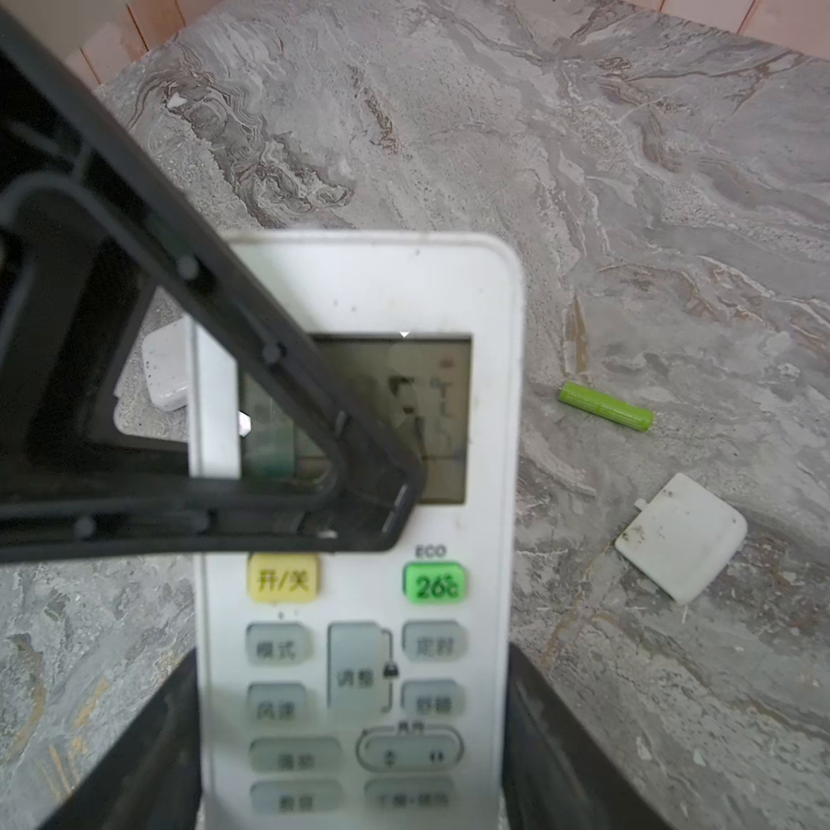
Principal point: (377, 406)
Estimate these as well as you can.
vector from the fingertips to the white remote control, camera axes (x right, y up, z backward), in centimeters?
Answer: (0.2, 1.1, 1.5)
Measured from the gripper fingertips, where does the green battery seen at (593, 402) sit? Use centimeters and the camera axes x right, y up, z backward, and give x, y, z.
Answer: (12.4, 5.2, -14.1)
